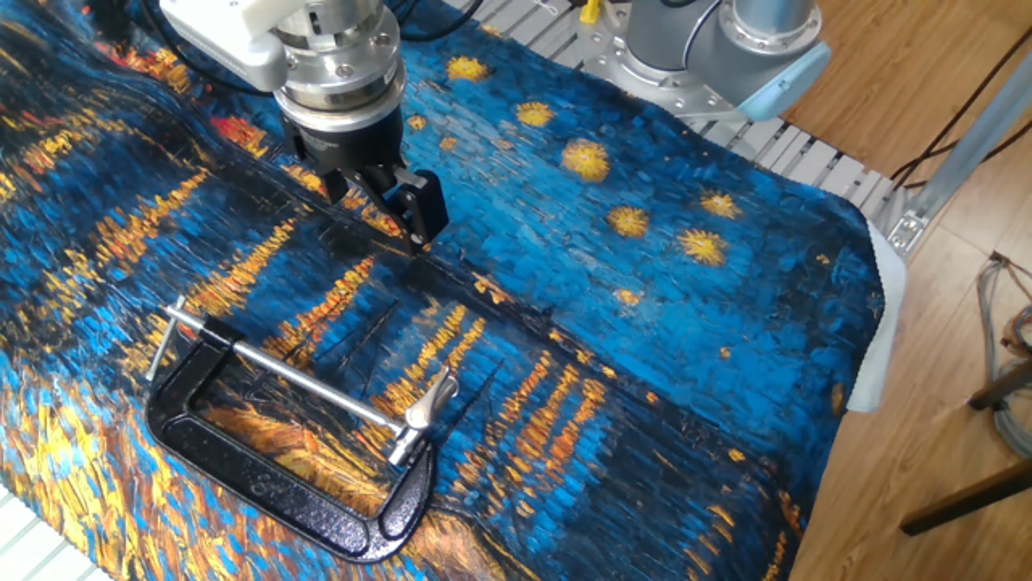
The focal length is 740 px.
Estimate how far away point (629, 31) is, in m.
0.997
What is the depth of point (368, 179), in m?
0.561
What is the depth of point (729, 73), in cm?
88.1
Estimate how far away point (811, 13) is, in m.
0.791
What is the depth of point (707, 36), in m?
0.892
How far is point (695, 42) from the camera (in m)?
0.904
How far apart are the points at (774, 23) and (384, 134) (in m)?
0.495
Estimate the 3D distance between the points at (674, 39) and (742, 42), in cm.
11.3
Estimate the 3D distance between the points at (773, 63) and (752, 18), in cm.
6.1
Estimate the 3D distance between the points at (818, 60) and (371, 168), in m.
0.573
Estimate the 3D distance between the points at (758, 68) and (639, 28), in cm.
18.6
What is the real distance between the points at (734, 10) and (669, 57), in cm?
14.6
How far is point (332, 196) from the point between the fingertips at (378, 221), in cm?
4.6
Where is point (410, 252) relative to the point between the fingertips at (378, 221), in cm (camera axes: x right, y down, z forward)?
3.2, 2.8, -2.7
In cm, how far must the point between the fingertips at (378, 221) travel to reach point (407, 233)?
6.8
